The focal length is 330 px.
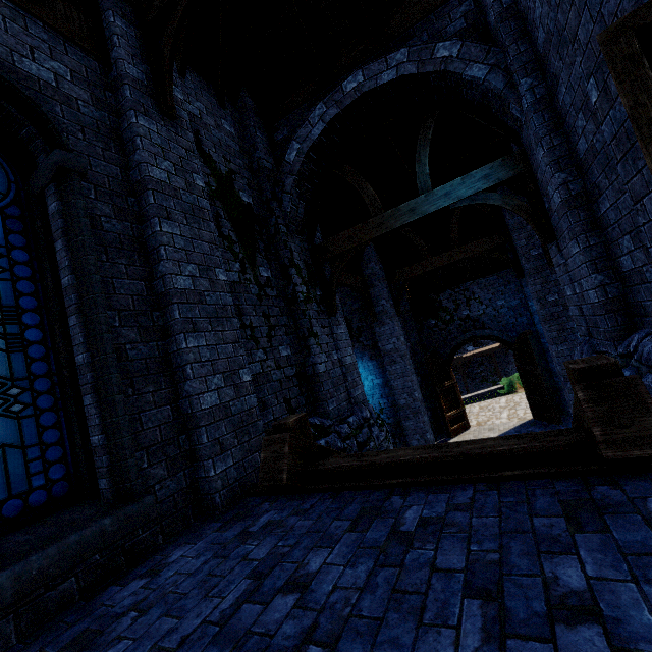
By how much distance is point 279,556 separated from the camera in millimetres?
2473

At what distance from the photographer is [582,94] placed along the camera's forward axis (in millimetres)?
3633

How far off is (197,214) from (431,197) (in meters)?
4.34

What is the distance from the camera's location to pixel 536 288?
1003 cm

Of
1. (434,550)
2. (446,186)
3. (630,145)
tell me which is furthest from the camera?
(446,186)

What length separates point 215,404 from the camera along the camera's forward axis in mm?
3973

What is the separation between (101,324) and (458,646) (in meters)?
3.50

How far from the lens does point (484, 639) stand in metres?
1.41

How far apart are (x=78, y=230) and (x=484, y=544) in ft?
14.0

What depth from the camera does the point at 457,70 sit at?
5.24 meters

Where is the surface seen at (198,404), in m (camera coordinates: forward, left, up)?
(3.78, 1.48, -0.92)

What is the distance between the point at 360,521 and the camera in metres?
2.68

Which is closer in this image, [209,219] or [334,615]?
[334,615]

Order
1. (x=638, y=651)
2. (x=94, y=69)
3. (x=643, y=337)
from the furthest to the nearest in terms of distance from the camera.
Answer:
1. (x=94, y=69)
2. (x=643, y=337)
3. (x=638, y=651)

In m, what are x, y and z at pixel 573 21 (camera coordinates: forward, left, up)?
(2.70, -2.05, 2.52)

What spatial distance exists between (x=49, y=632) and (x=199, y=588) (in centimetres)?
108

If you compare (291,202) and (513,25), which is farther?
(291,202)

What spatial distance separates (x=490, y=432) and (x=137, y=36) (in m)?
14.8

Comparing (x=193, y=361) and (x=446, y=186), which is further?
(x=446, y=186)

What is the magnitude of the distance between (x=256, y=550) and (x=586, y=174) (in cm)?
568

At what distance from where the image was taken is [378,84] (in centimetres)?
584

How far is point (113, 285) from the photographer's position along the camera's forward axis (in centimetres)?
359

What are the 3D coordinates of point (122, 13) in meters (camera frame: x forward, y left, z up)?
(4.49, 2.80, 4.30)
